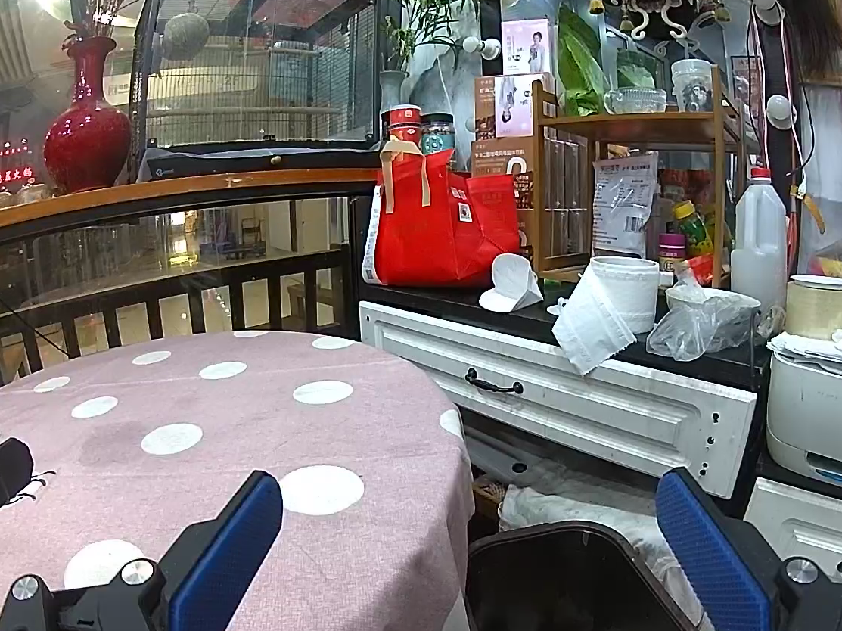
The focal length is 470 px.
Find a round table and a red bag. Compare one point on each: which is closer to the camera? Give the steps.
Round table: at (335, 610), depth: about 22.0 cm
Red bag: at (439, 225), depth: about 81.9 cm
Compare the depths: 22.0 < 81.9
Answer: round table
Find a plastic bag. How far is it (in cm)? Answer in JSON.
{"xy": [697, 324], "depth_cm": 46.5}
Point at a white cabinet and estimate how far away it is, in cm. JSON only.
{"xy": [607, 399], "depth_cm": 60.9}
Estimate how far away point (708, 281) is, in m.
0.657
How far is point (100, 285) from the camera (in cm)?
104.6
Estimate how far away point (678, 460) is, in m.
0.552
